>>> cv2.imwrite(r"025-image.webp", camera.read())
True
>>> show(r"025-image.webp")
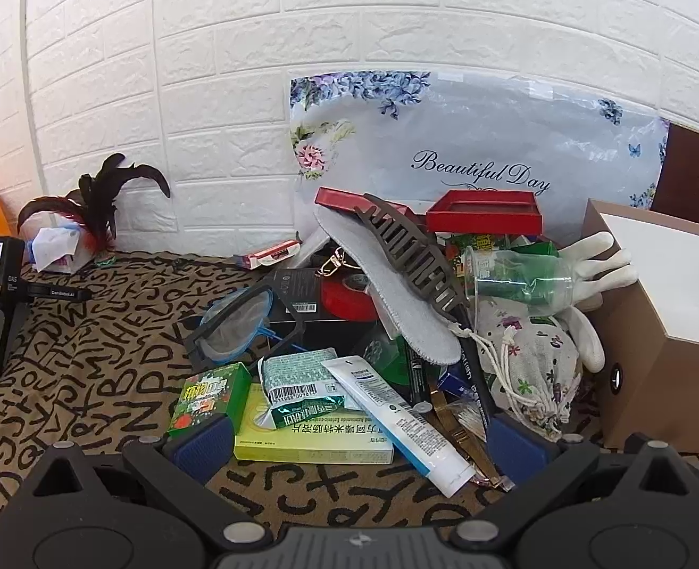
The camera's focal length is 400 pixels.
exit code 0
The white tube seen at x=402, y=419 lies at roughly 260 millimetres from the camera.
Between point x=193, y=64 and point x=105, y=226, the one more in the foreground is point x=193, y=64.
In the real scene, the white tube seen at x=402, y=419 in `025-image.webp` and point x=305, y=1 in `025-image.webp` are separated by 480 millimetres, point to point.
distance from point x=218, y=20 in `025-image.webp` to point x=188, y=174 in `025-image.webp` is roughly 235 millimetres
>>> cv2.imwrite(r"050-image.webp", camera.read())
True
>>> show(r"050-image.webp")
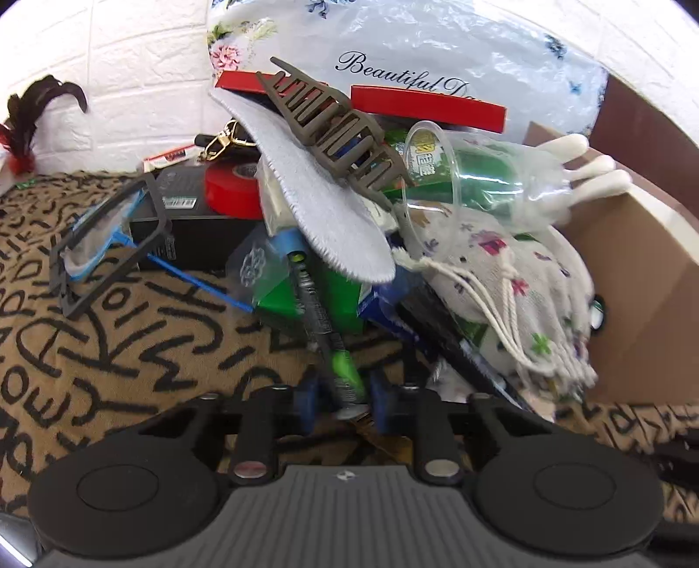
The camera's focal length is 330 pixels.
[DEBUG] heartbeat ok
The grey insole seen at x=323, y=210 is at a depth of 139 millimetres.
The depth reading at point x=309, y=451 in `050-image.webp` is 134 millimetres.
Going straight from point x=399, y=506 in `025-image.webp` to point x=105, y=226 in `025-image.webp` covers 606 millimetres.
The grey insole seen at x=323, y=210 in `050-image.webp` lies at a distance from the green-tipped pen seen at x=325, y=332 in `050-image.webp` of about 53 millimetres.
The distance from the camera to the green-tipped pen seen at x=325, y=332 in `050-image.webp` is 137 millimetres.
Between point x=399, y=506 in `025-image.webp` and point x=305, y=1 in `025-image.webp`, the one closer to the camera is point x=399, y=506 in `025-image.webp`.
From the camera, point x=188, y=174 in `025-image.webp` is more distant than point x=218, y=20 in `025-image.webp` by 121 millimetres.
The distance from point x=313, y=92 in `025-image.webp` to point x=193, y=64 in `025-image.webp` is 189 millimetres.
